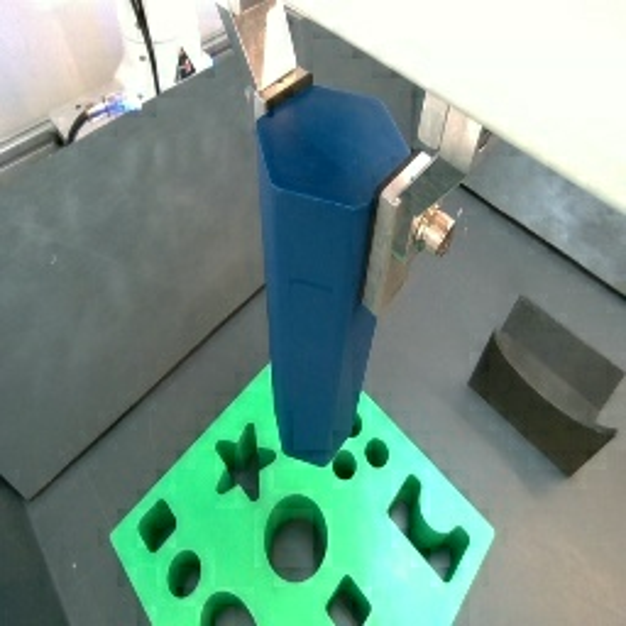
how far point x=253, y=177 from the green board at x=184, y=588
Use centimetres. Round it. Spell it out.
Thirty-five centimetres.

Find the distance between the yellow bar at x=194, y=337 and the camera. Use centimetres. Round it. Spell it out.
Not in this picture.

